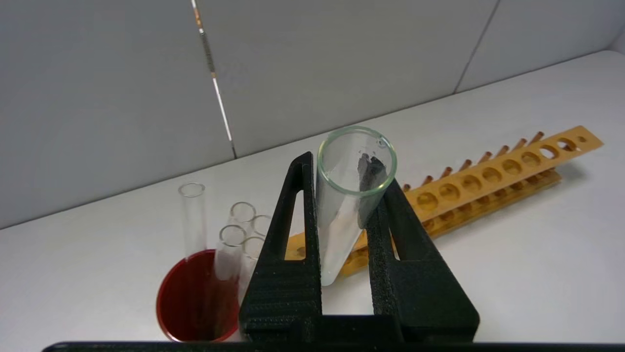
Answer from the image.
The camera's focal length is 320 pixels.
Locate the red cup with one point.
<195, 298>

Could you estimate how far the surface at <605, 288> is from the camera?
~0.365 metres

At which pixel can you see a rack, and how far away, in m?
<488, 181>, 0.346 metres

